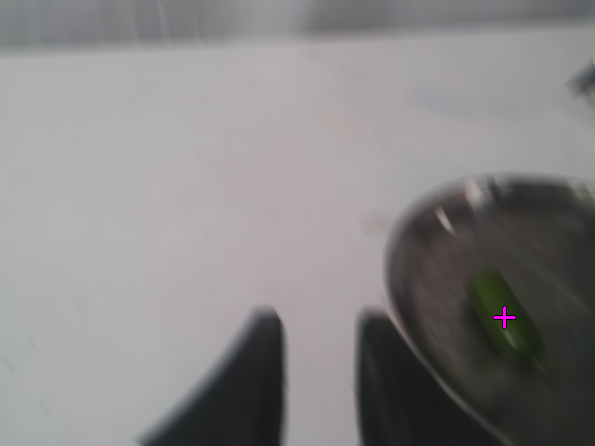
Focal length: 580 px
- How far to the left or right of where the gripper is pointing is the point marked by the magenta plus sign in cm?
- right by 10.1 cm
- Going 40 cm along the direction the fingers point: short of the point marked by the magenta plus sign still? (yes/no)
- no
